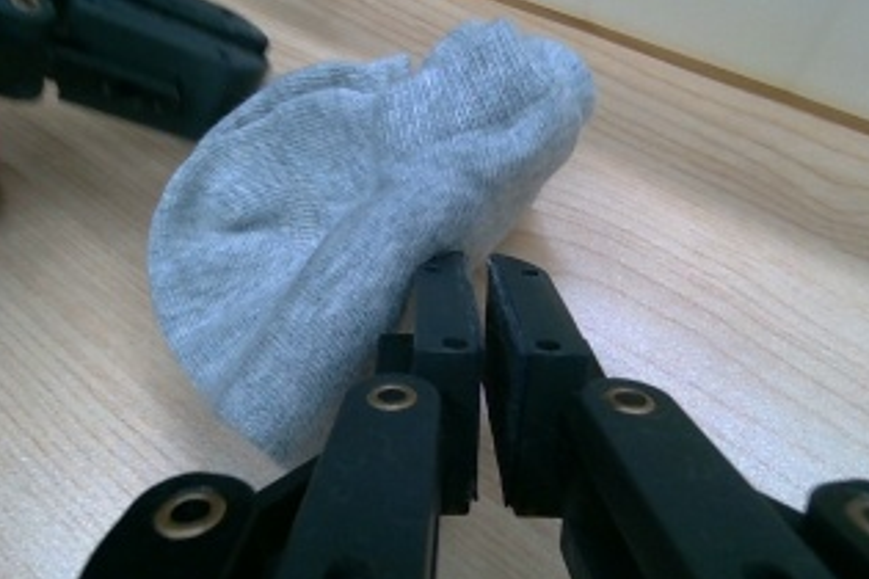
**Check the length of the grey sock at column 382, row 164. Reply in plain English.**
Somewhere around 7 cm.

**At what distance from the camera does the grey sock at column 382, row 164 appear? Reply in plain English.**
Looks like 10 cm.

